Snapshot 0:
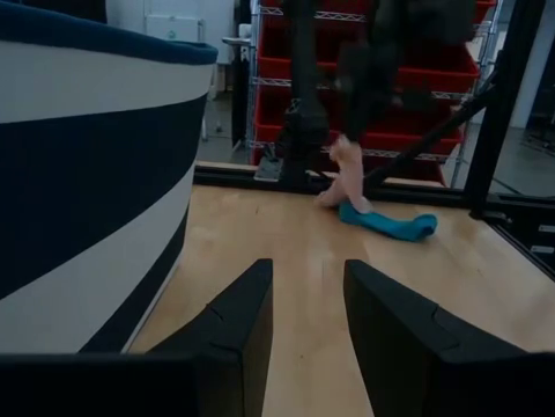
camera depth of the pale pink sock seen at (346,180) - 23.7 inches.
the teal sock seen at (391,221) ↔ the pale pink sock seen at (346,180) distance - 3.9 inches.
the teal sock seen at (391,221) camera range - 23.9 inches.
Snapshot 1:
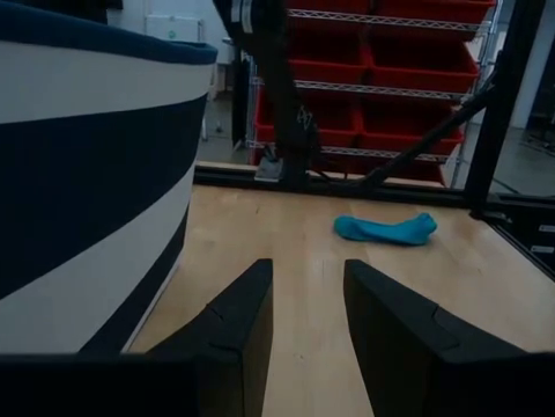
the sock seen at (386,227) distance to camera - 23.6 inches.
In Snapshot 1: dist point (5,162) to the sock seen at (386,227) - 21.6 inches.
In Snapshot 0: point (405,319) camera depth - 2.8 inches.
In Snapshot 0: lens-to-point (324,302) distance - 16.4 inches.
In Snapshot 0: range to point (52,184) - 5.7 inches.
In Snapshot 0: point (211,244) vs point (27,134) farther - Point (211,244).
